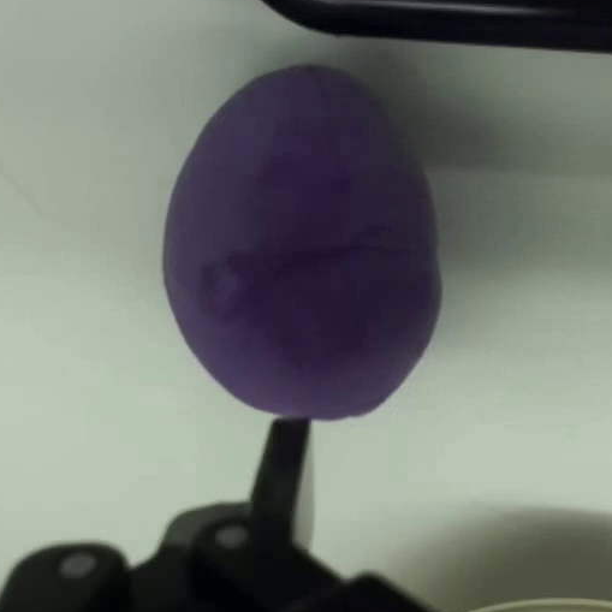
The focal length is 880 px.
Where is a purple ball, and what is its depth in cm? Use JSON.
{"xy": [302, 237], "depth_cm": 18.9}
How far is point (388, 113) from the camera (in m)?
0.242
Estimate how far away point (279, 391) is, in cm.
19.7
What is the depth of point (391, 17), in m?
0.210
